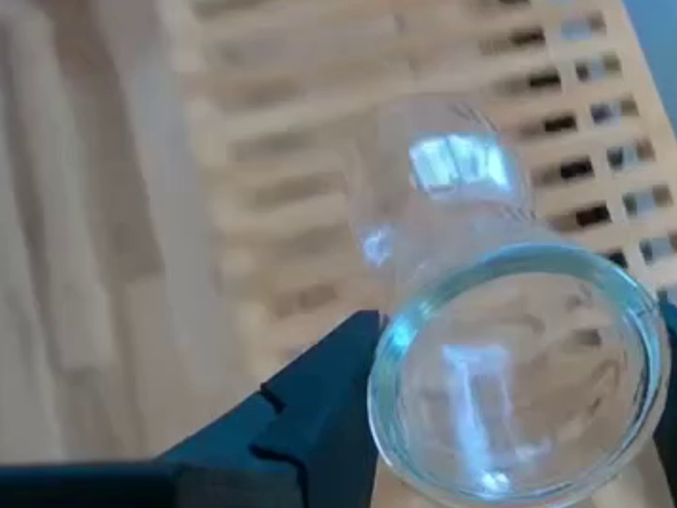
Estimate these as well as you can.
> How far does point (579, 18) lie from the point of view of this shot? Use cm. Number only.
33.3
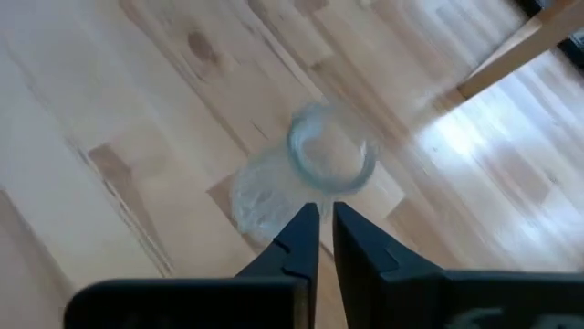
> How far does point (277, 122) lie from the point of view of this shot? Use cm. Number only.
24.0
